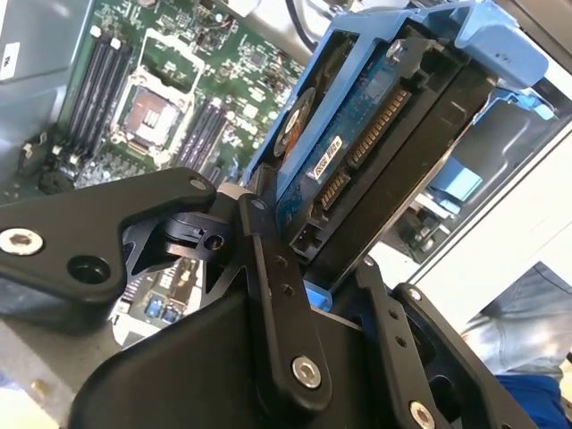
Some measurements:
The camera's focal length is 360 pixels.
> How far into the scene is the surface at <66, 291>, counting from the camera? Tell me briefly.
It's 61 millimetres away.
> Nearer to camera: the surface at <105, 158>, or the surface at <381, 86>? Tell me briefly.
The surface at <381, 86>, by the look of it.
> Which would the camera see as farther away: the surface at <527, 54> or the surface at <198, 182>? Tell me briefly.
The surface at <198, 182> is more distant.
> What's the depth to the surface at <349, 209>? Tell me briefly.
Approximately 108 millimetres.
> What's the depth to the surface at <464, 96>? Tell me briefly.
Roughly 91 millimetres.
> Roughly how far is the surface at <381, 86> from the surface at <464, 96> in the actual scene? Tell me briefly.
Just about 24 millimetres.
